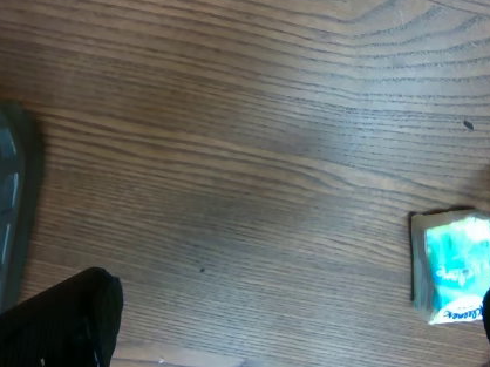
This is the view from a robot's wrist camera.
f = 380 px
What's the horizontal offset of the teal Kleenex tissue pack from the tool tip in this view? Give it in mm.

101 mm to the right

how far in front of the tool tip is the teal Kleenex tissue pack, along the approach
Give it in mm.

133 mm

